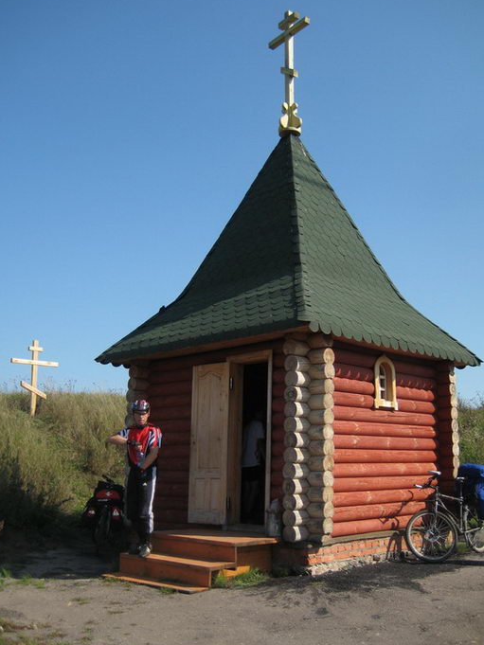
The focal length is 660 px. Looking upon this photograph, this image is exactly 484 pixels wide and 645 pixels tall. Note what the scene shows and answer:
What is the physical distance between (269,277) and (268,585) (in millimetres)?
4454

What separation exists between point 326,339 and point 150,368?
3.67 metres

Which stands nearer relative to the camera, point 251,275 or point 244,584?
point 244,584

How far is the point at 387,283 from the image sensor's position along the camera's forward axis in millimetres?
12217

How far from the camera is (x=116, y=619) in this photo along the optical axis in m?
6.74

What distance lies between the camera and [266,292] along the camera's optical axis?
31.8ft

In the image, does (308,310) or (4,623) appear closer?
(4,623)

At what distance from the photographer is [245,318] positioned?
9.24 metres

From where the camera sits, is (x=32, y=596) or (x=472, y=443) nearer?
(x=32, y=596)

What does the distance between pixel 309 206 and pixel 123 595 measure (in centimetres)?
679

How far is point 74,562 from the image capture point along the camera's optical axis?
34.0ft

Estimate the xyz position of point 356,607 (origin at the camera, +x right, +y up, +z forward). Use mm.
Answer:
(1191, -2959, 6940)

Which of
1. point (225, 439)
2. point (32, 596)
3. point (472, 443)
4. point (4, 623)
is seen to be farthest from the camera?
point (472, 443)

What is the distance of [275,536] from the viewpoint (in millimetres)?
8616

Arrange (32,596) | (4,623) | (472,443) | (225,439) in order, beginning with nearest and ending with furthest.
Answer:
(4,623) → (32,596) → (225,439) → (472,443)

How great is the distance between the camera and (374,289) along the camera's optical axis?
11.6m

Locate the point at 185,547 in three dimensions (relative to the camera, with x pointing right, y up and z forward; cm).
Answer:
(-76, -301, 893)

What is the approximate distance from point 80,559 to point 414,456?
5.54 meters

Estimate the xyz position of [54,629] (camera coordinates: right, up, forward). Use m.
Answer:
(-1.79, -2.93, 6.42)

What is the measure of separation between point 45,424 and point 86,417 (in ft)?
3.59

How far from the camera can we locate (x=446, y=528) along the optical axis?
33.2 feet

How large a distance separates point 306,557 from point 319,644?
2.59 meters

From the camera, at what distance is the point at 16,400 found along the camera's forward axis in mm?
19987
